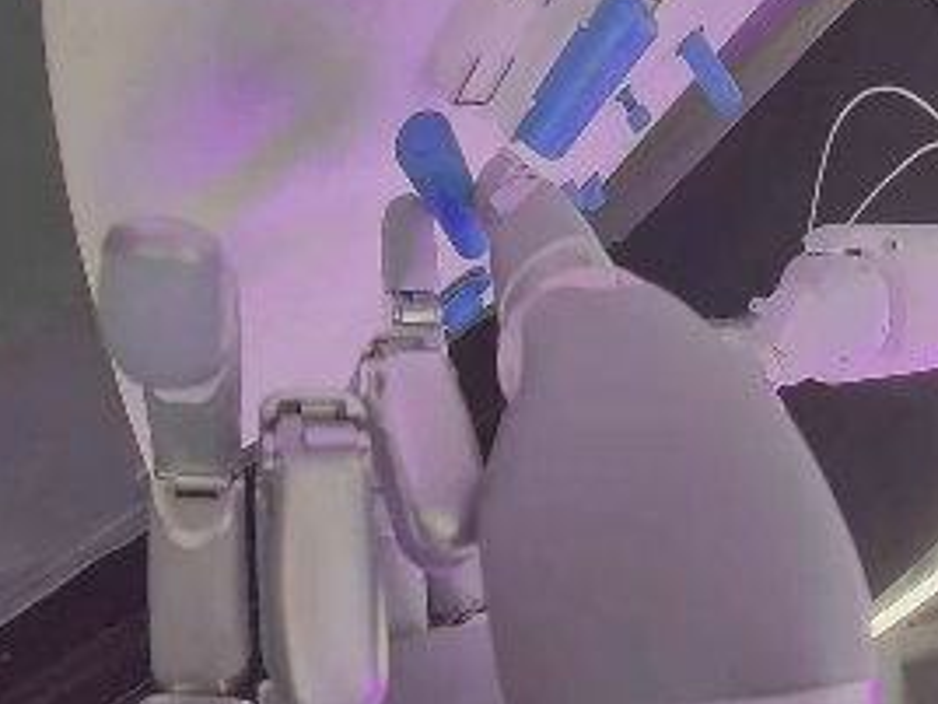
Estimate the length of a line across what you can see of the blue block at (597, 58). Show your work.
Real span ≈ 5.9 cm
Edges: (529, 146), (643, 0)
Span in pixels = √((643 - 529)² + (146 - 0)²) = 185 px
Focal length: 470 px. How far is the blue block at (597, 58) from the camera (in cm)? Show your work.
Distance = focal length · real span / span in pixels = 470 · 5.9 / 185 = 15.0 cm
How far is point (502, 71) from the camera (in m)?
0.143
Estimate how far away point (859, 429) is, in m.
0.879
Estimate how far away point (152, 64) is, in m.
0.074
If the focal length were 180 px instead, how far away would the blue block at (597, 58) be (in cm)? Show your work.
Distance = focal length · real span / span in pixels = 180 · 5.9 / 185 = 5.7 cm
